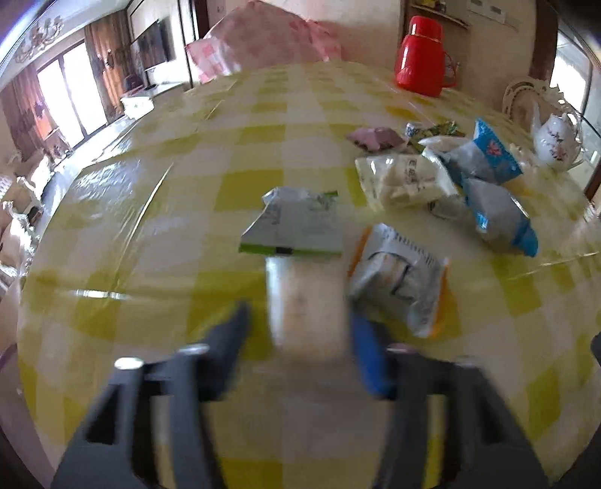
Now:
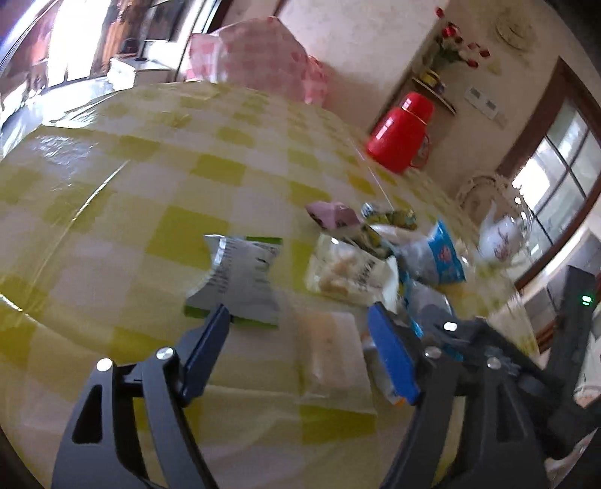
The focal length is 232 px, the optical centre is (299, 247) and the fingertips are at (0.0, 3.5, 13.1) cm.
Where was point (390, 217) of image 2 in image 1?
[434, 131]
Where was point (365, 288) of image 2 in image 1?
[422, 186]
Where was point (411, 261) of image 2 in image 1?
[463, 163]
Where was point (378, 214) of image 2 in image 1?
[422, 131]
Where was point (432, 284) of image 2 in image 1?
[489, 181]
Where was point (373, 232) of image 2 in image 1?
[418, 145]
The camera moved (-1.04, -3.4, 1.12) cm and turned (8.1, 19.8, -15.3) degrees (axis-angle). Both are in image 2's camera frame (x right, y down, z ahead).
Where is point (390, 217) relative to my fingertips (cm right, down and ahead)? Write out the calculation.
In image 1: (434, 131)
Lens distortion: too large to triangulate
Depth by eye ~ 30.4 cm
Right of the camera ~ 12.7 cm
Down from the camera ~ -4.2 cm
Offset = (right, down, depth) - fingertips = (12.7, -4.2, 30.4) - (0.0, 3.5, 13.1) = (12.7, -7.7, 17.3) cm
Between the fingers? no
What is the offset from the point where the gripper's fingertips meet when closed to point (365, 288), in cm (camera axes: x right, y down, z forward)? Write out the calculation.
In image 1: (422, 186)
Lens distortion: too large to triangulate
Depth by eye ~ 17.4 cm
Right of the camera ~ 5.1 cm
Down from the camera ~ 3.2 cm
Offset = (right, down, depth) - fingertips = (5.1, 3.2, 17.4) - (0.0, 3.5, 13.1) = (5.1, -0.3, 4.3) cm
Between the fingers? no
